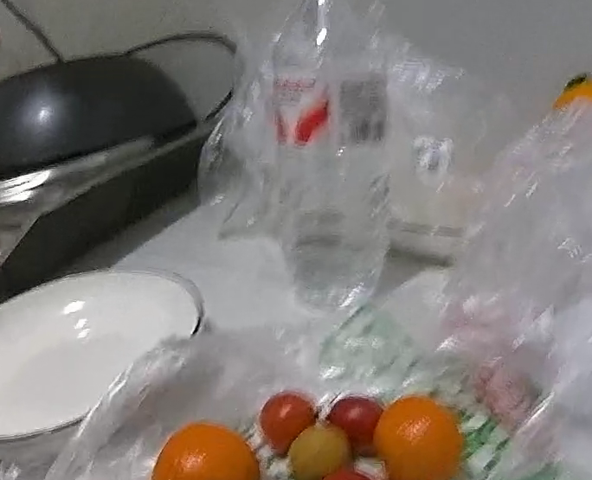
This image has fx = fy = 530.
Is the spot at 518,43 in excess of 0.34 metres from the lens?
yes

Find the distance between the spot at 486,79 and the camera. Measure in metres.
0.573 metres

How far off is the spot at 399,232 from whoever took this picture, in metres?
0.388 metres

